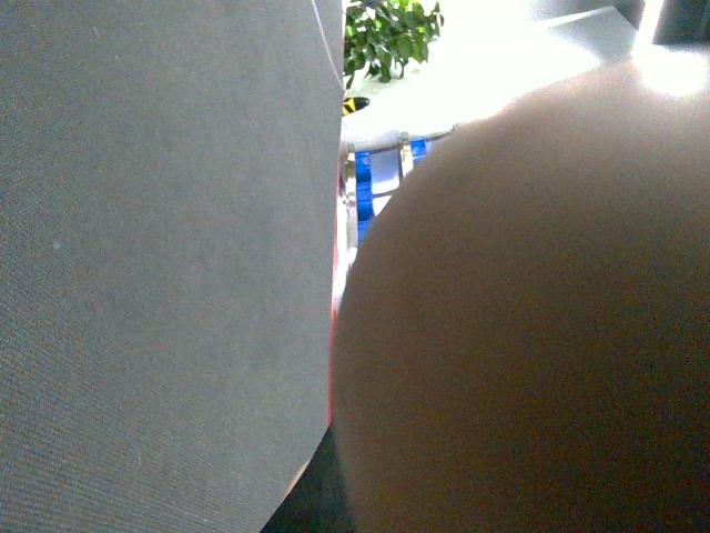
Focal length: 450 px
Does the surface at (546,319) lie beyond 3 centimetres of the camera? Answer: Yes
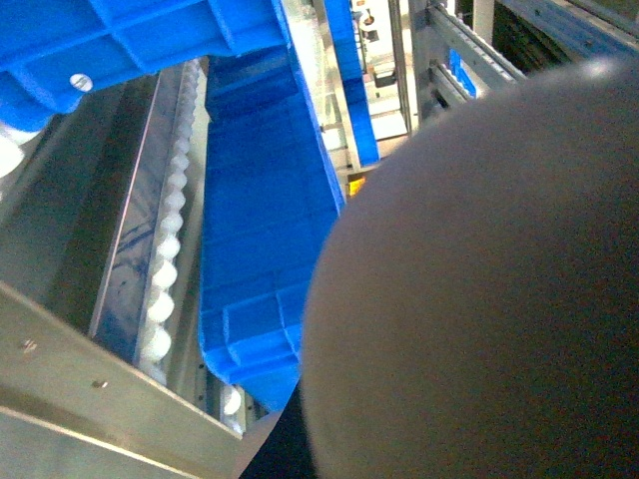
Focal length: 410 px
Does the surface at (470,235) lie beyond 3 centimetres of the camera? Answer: Yes
